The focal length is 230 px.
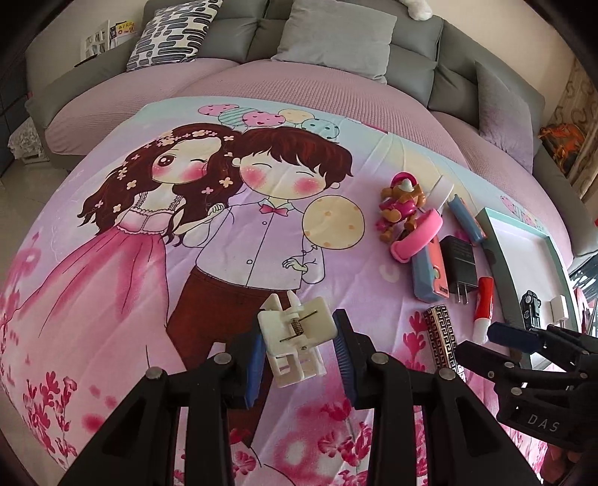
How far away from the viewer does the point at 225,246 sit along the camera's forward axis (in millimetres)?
178

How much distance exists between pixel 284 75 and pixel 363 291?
1.940 ft

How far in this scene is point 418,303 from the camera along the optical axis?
0.587 ft

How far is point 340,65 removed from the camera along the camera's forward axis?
557 millimetres

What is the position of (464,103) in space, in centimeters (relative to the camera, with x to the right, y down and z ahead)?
(70.3, -64.9, 60.9)

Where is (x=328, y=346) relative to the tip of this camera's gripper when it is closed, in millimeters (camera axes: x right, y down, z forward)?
(21, 27, 19)

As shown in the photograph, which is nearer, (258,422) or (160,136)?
(258,422)

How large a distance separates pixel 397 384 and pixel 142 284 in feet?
0.57

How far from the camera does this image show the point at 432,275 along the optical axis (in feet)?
0.55

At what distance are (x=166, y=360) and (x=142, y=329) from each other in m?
0.03

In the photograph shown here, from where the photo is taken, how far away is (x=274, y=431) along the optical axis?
0.11 m

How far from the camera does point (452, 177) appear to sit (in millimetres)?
306

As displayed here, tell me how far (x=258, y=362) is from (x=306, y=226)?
0.14 m

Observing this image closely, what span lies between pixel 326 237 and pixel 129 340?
0.594 ft

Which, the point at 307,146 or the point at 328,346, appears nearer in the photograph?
the point at 328,346

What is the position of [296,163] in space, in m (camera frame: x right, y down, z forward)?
(-0.002, -0.104, 0.241)

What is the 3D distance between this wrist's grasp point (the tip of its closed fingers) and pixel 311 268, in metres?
0.06

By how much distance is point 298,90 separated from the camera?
41.1 cm

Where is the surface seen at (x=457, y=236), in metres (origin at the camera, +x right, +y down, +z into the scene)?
(0.198, -0.026, 0.234)

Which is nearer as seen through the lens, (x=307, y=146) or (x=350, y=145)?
(x=307, y=146)

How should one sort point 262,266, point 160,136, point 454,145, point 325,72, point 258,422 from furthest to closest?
point 325,72 → point 454,145 → point 160,136 → point 262,266 → point 258,422

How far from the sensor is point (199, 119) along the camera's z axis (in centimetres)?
26.8

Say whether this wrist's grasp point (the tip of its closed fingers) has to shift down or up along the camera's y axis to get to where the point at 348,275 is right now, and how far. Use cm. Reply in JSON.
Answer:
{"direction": "up", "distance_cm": 2.0}

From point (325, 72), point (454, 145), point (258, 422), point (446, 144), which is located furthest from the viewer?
point (325, 72)

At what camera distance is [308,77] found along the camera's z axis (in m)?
0.47

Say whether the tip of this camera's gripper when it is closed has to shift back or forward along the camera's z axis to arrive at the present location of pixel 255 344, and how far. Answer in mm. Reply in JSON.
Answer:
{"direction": "back", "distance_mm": 41}

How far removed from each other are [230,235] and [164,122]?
0.25 m
